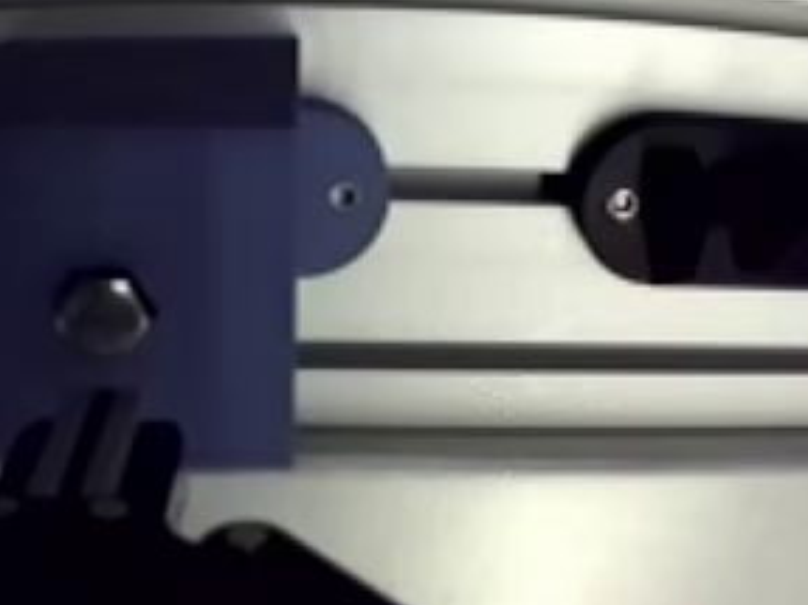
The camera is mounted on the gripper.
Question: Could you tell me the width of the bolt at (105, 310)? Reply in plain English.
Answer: To grasp the bolt at (105, 310), the gripper must open about 1.8cm.

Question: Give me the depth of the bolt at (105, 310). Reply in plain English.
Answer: The bolt at (105, 310) sits 20.4cm from the camera.

